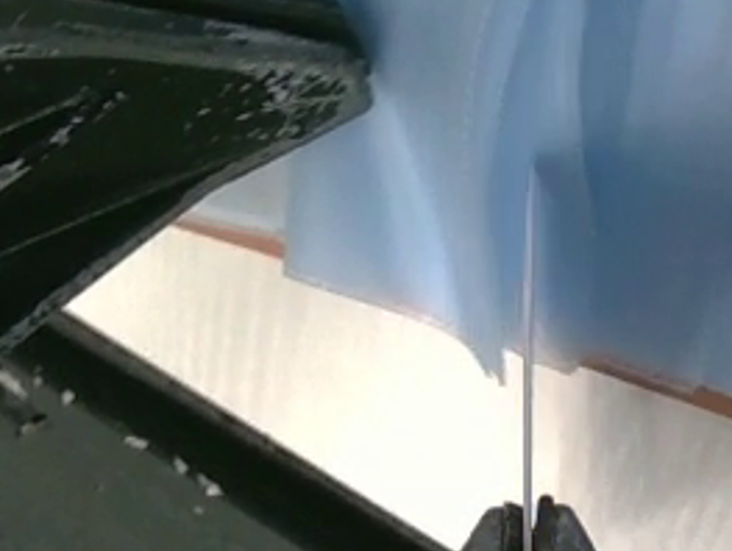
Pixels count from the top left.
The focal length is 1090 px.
depth to the point at [418, 268] (cm) = 17.4
deeper object, the point at [644, 171] vs the point at [274, 518] = point at [274, 518]
depth order the point at [658, 299] vs the point at [112, 388] - farther = point at [112, 388]
